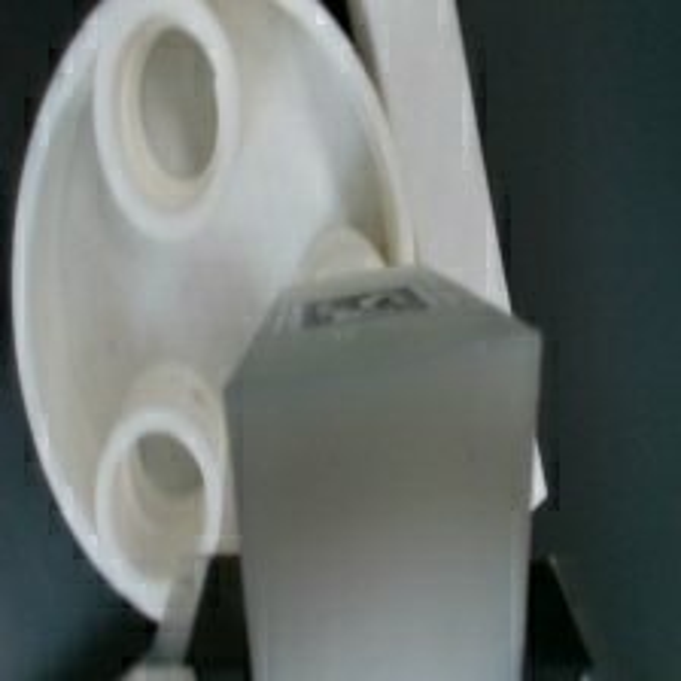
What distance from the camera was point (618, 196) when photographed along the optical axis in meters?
0.165

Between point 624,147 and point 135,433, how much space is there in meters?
0.163

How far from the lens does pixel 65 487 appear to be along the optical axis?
0.126 m

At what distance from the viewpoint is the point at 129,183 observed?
11.7 centimetres

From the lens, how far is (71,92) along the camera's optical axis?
11.1 centimetres

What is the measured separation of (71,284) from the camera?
0.441ft

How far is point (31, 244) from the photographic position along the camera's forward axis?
0.119 meters

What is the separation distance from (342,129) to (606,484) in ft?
0.427

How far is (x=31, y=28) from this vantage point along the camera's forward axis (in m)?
0.131

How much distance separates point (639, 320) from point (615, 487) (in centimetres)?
3.8

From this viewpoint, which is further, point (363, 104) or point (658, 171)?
point (658, 171)

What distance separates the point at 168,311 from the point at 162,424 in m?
0.023

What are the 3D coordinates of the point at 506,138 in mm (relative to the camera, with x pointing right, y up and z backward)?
(52, 36, -156)

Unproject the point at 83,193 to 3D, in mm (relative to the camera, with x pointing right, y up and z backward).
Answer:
(-72, 22, -132)

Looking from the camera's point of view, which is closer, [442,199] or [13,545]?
[442,199]

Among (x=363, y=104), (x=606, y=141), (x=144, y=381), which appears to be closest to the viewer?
(x=363, y=104)

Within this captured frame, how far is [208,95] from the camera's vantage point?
0.133 metres

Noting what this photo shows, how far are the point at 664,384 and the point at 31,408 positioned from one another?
208 mm

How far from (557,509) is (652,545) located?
0.044 metres

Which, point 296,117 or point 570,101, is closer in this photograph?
point 296,117

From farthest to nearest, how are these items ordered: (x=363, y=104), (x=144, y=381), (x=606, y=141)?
(x=606, y=141), (x=144, y=381), (x=363, y=104)

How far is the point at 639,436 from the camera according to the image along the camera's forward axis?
184 mm

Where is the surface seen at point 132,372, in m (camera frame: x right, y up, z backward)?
(-0.064, -0.006, -0.144)
